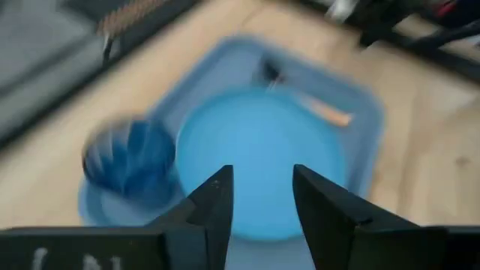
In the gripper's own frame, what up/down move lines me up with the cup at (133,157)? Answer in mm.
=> down: 47 mm
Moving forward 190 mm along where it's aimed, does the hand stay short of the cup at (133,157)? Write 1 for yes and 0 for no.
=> 0
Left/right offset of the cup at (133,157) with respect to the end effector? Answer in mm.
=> left: 119 mm
